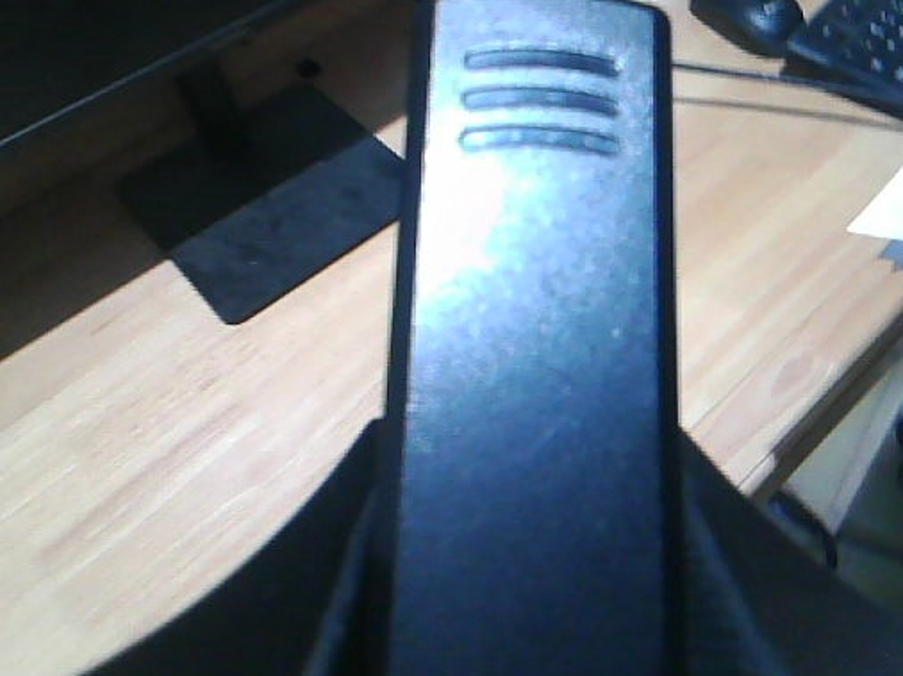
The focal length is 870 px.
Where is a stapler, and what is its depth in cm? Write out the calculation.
Position in the image: (534, 314)
Edge pixels: (389, 357), (675, 355)
Span in pixels = sqrt((675 - 389)^2 + (357 - 355)^2) = 286 px
Actual span: about 3.1 cm
Distance from the camera = focal length * actual span / span in pixels = 870 * 3.1 / 286 = 9.4 cm
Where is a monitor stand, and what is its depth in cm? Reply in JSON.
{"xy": [266, 223], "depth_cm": 63.1}
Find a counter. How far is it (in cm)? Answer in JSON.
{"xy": [134, 457], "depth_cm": 52.7}
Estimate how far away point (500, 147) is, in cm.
10.3
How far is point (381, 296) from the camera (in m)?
0.581
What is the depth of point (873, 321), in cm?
54.3
